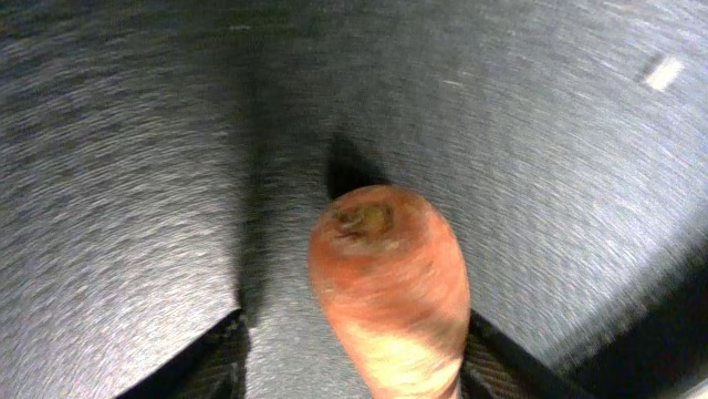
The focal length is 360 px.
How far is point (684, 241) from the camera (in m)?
0.102
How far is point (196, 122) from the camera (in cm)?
6.9
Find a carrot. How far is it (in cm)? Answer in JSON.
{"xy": [387, 262], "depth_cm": 6.8}
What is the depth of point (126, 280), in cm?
8.7
